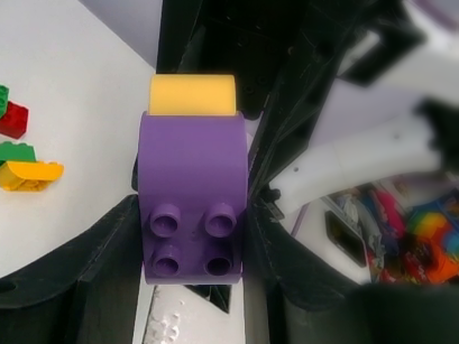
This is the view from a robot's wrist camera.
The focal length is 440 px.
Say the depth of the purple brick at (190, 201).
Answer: Approximately 12.5 cm.
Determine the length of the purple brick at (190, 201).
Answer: 5.4 cm end to end.
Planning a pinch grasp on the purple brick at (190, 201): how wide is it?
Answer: Looks like 3.1 cm.
